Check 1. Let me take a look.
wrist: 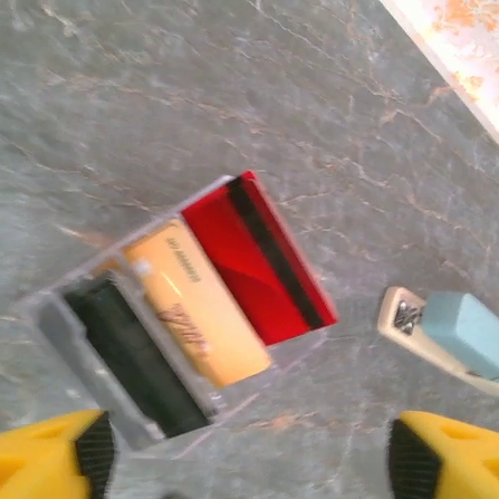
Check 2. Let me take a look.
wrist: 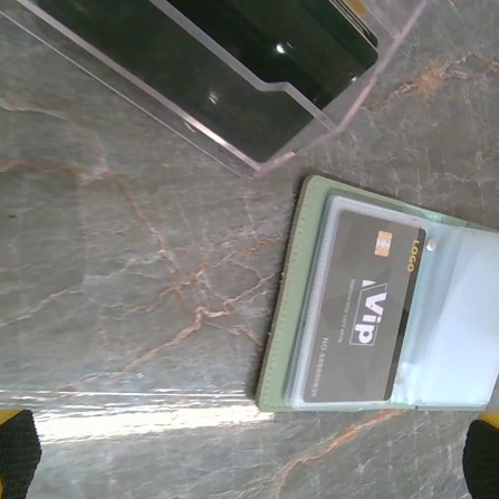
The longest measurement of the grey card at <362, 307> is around 3.4 inches.
